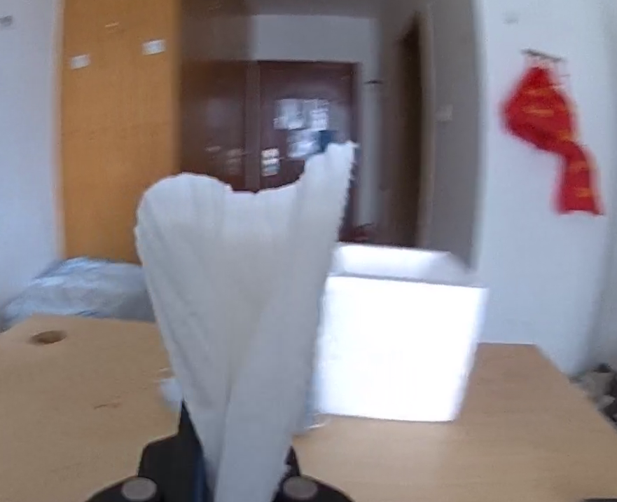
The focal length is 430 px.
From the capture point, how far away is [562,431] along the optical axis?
42.5 cm

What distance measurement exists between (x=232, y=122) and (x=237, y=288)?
117.31 inches

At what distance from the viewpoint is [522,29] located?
1444 mm

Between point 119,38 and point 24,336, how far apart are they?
4.879ft

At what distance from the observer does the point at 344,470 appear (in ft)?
1.18

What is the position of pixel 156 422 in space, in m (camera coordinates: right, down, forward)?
(-0.156, 0.180, 0.405)

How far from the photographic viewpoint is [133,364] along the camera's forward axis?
52.8 cm

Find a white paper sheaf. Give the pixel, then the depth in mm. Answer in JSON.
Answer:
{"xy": [244, 323], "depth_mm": 91}

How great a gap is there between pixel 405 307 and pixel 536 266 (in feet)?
4.98

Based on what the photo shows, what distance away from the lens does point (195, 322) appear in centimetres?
9.4

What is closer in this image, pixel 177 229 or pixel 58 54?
pixel 177 229

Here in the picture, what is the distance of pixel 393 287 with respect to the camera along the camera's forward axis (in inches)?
15.51

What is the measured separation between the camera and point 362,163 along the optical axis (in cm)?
406.5

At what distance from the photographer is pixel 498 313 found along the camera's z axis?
167.7 cm

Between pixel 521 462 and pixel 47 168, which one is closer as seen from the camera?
pixel 521 462

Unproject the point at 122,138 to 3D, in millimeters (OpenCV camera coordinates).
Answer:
(-760, -491, 1643)

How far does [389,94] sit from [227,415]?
3659 millimetres
